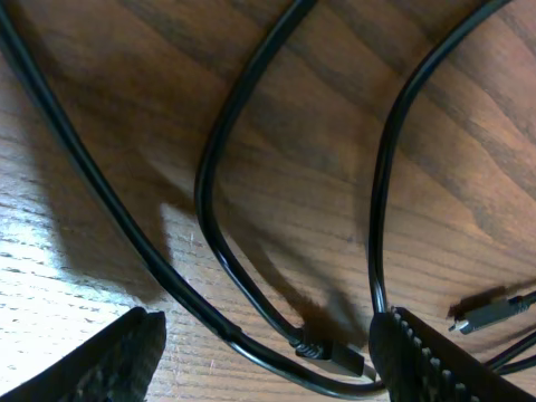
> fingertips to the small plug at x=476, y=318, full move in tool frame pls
It's 85 millimeters right, 35 millimeters down and 40 millimeters forward in the gripper's frame.
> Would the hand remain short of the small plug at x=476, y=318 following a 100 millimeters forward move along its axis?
no
